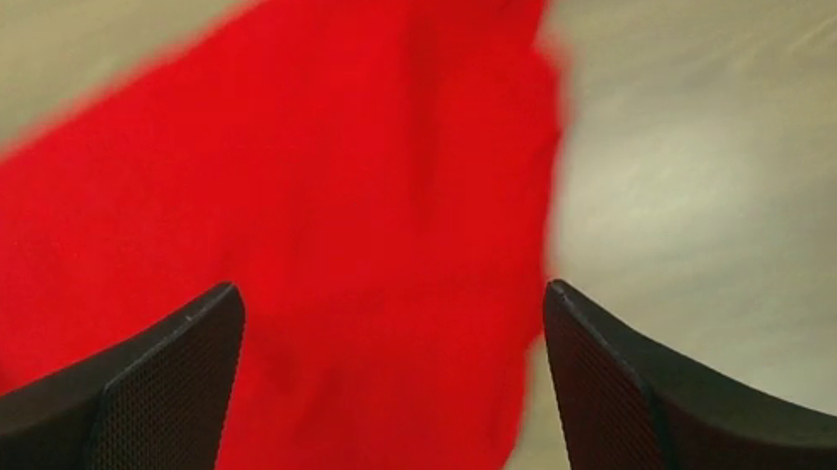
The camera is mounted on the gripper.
To be level with the red cloth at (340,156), the gripper must still advance 0.149 m.
Compared with the jaws, the red cloth is off to the left.
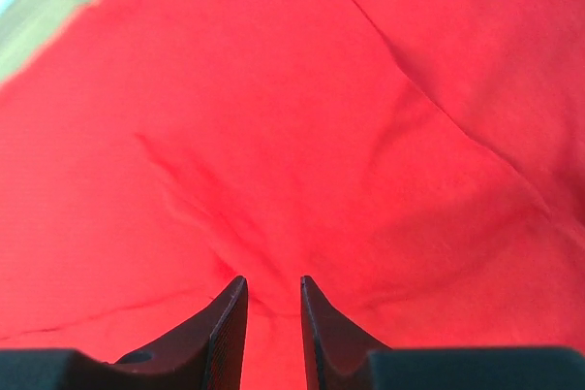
To be level with the red cloth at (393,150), the gripper must still advance 0.087 m.
Compared with the jaws, the red cloth is off to the right.
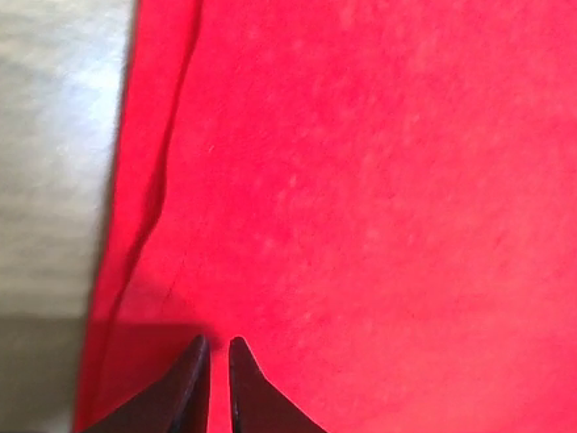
To be level with the red cloth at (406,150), the gripper must still advance 0.067 m.
Compared with the jaws, the red cloth is off to the right.
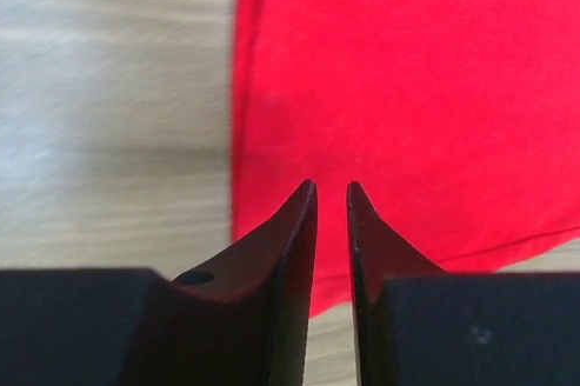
To be level with the red cloth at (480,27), the gripper must still advance 0.080 m.
Compared with the jaws, the red cloth is off to the right.
